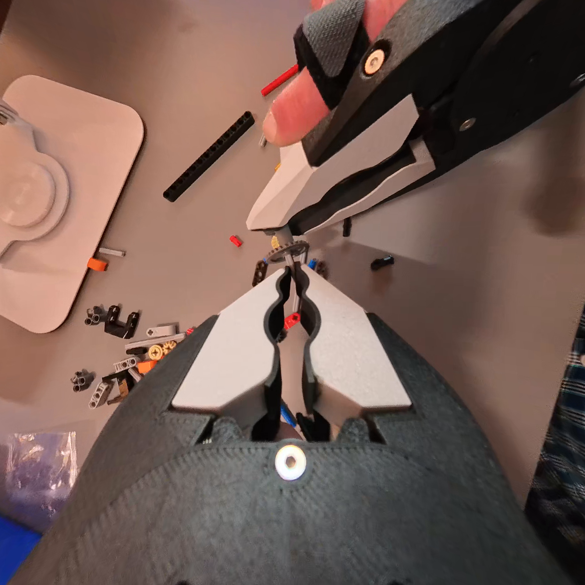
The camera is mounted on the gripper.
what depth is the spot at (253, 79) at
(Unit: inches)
It's 8.5 inches away.
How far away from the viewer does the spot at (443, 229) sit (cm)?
It's about 18.6 centimetres away.
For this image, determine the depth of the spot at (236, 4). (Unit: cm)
Maybe 22.3 centimetres.
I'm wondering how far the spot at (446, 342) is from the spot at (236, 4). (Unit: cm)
It comes to 34.3 centimetres.
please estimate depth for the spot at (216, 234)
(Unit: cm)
The camera is 21.2 centimetres from the spot at (216, 234).
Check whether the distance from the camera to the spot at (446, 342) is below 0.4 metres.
Yes
